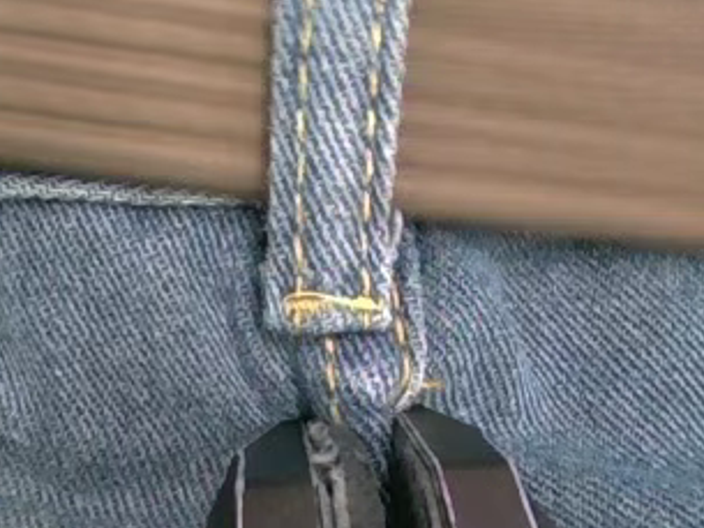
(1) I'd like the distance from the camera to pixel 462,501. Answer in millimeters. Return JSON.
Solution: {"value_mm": 72}
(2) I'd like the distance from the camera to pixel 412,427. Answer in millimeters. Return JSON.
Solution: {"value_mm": 87}
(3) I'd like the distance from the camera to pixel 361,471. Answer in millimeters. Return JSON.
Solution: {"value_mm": 81}
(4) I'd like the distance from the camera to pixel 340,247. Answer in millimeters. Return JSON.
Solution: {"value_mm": 95}
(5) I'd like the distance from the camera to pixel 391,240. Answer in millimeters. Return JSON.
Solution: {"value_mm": 98}
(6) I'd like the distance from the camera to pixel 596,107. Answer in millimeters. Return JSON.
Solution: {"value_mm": 104}
